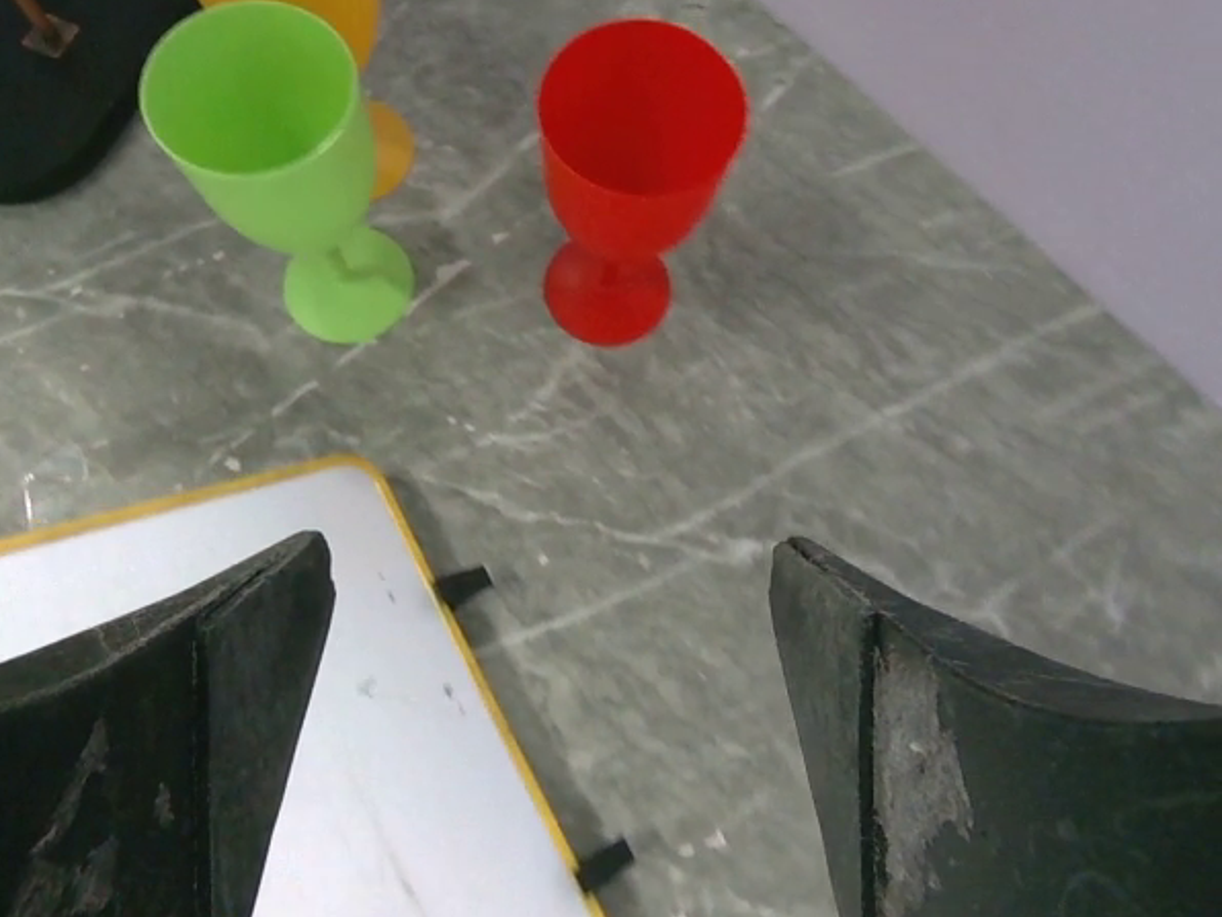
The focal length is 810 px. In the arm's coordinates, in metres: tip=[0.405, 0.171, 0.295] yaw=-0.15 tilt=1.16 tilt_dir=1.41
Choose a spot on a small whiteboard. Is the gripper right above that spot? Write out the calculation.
Small whiteboard: at (417, 835)
Spot straight below the gripper: (556, 634)
Gap right in the picture ≈ -0.059 m
Gap up in the picture ≈ -0.088 m
Picture right, in the arm's axes = (cos(yaw), sin(yaw)) = (cos(-0.15), sin(-0.15)) = (0.989, -0.149)
Picture up, in the arm's axes = (-sin(yaw), cos(yaw)) = (0.149, 0.989)
Move = gap right × picture right + gap up × picture up = -0.059 × (0.989, -0.149) + (-0.088) × (0.149, 0.989) = (-0.071, -0.078) m
New position = tip + move = (0.405, 0.171) + (-0.071, -0.078) = (0.334, 0.093) m
Distance to move = √((-0.071)² + (-0.078)²) = 0.105 m
Lined up (within 0.02 m)? 0.105 ≥ 0.02, so no
